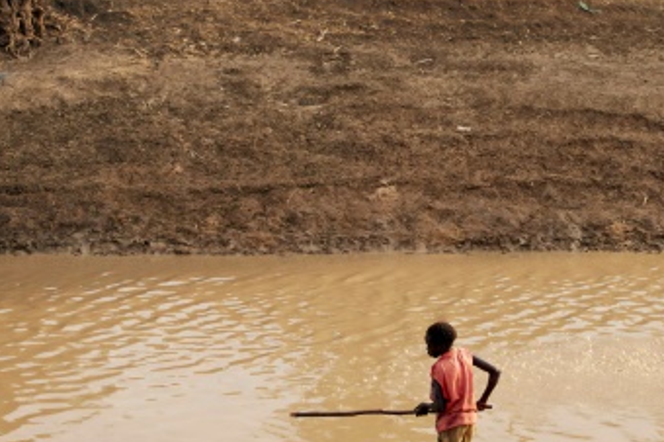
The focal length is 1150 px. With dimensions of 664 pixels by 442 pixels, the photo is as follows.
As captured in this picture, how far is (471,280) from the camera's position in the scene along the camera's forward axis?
549 inches

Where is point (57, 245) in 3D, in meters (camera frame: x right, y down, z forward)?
(-3.60, 0.32, 15.77)

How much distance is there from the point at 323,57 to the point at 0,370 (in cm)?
1032

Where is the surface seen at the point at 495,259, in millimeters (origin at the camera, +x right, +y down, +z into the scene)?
(2165, 506, 15193)

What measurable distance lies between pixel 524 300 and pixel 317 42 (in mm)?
8694

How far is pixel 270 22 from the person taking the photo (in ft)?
68.5

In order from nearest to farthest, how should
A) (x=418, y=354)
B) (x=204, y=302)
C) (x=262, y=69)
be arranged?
(x=418, y=354)
(x=204, y=302)
(x=262, y=69)

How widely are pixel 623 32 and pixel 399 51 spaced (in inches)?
166

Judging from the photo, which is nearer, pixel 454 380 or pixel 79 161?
pixel 454 380

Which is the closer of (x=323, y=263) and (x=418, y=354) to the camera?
(x=418, y=354)

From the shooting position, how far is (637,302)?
12750mm

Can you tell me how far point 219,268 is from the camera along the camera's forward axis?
48.6 ft

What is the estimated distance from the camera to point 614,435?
8.70m

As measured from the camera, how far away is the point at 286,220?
52.9 feet

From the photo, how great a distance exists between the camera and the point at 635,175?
55.0ft

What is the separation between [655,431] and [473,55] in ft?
39.2

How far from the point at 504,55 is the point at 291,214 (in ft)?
18.9

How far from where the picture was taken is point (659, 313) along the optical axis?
12.2 meters

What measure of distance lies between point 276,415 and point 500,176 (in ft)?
27.1

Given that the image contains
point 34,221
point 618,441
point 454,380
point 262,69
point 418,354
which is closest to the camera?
point 454,380

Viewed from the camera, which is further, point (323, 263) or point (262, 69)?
point (262, 69)

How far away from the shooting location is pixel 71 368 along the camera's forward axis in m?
10.7

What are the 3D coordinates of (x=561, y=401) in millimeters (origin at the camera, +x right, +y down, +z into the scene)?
(1909, 1506, 9492)
